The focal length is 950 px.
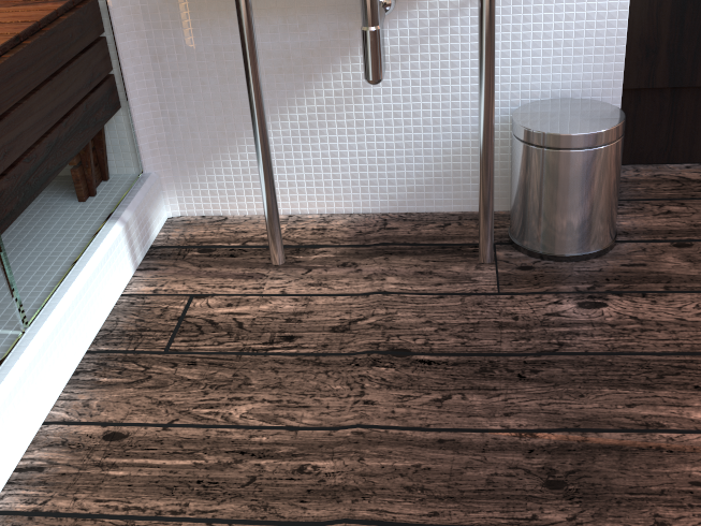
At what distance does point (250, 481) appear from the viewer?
4.62 feet

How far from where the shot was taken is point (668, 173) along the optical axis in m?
2.28

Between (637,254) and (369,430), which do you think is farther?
(637,254)

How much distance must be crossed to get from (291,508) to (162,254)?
33.9 inches

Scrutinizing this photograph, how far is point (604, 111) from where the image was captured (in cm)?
187

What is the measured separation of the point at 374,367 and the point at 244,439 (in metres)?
0.27

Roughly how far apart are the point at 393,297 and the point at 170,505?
64 centimetres

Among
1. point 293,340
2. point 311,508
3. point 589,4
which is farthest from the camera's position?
point 589,4

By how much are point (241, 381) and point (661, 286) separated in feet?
2.68

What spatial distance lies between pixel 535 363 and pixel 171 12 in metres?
1.04

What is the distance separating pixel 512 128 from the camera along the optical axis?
1879 millimetres

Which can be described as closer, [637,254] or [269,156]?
[269,156]

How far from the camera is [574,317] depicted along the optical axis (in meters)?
1.74

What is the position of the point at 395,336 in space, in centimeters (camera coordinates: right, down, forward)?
(8, 13, 172)

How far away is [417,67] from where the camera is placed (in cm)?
199

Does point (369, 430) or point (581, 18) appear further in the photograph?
point (581, 18)

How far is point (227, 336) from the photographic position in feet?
5.75

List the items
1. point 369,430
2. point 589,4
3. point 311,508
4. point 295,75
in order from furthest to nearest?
point 295,75
point 589,4
point 369,430
point 311,508

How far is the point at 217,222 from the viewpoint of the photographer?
2.19 m

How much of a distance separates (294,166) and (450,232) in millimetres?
380

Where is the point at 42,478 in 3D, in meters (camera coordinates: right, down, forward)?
(-0.47, 0.33, 1.44)

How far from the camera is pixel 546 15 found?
1.91 m

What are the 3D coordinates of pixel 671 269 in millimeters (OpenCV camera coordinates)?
(625, 13, 1870)
